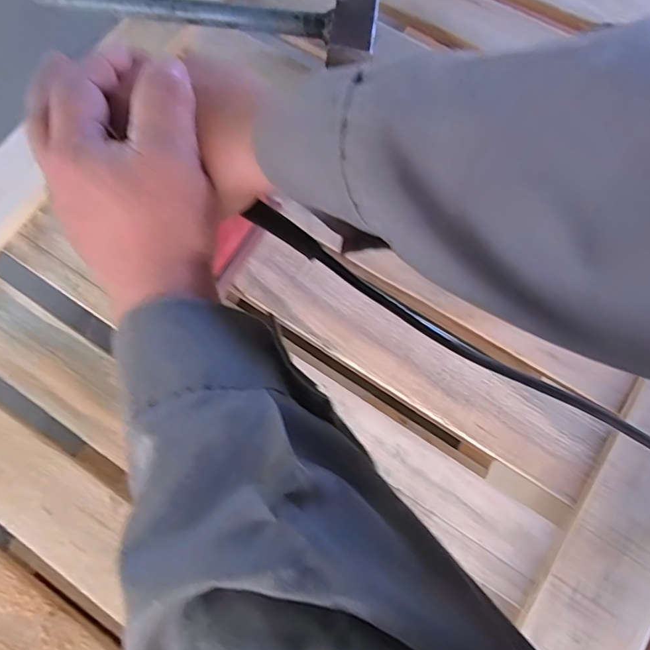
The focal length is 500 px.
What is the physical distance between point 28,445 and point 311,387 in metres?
0.28

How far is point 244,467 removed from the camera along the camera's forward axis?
0.622 feet

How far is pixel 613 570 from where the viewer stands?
12.50 inches

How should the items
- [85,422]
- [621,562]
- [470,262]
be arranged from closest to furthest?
[470,262], [621,562], [85,422]

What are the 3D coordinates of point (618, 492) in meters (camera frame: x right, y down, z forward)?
(0.202, 0.115, 0.333)

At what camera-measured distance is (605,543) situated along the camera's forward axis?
322 mm

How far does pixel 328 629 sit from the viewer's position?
169 mm

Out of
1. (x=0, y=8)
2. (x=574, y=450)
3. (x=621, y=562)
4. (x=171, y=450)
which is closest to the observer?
(x=171, y=450)

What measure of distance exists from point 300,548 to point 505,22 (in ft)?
1.62

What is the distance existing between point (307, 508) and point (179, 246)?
138mm

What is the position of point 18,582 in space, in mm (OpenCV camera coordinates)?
(-217, 183, 364)

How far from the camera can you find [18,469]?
0.39 meters

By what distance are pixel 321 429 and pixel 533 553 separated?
0.22 meters

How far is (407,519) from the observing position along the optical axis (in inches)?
8.25

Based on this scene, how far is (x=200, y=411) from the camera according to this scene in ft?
0.67

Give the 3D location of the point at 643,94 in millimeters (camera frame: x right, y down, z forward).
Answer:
(124, -89, 189)

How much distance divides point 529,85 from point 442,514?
27.4cm

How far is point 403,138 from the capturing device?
0.22 metres

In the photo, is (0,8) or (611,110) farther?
(0,8)

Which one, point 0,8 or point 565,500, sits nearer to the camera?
point 565,500

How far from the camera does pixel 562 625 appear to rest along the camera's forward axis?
0.31 m

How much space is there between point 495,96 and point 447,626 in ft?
0.68

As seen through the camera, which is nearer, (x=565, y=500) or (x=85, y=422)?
(x=565, y=500)
